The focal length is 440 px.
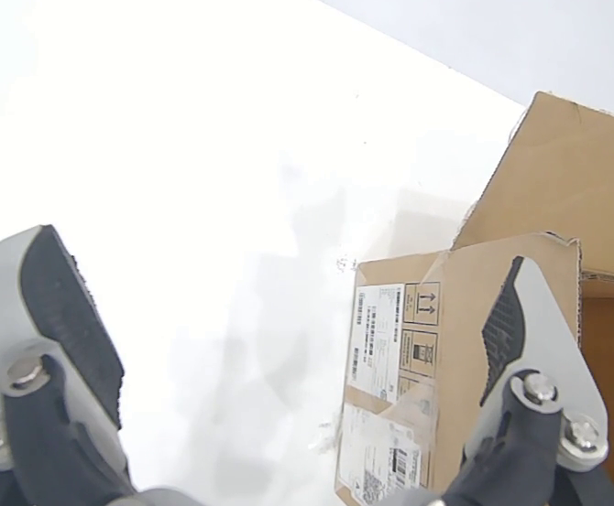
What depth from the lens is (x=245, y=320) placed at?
42.9 centimetres

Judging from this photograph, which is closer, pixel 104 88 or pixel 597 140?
pixel 597 140

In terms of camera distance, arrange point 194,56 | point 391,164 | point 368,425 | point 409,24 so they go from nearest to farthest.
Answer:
point 368,425, point 194,56, point 391,164, point 409,24

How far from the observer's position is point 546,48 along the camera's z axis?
4.898ft

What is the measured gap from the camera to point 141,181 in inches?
16.01

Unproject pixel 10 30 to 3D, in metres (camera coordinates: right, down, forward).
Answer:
(-0.275, -0.206, 0.377)

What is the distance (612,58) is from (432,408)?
1.897 meters

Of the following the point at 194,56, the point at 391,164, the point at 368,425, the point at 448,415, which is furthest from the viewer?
the point at 391,164

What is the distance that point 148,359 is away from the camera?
0.395 metres

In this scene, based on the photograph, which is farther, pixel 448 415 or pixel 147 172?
pixel 147 172

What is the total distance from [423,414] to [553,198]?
184mm

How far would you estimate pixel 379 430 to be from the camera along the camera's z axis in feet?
1.191

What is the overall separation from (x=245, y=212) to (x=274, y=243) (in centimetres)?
4.3

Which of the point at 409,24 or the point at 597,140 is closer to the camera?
the point at 597,140

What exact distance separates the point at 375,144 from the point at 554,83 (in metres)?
1.343

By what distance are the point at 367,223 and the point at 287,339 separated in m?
0.154

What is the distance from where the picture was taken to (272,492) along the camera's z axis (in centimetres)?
42.3

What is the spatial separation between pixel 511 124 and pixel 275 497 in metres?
0.527

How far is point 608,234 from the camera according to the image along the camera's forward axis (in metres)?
0.350

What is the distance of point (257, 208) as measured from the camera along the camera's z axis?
1.455 feet

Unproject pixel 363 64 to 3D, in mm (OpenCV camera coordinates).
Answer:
(66, -220, 503)

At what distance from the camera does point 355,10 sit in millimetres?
1231

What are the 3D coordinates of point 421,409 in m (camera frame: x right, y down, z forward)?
(0.082, 0.112, 0.316)
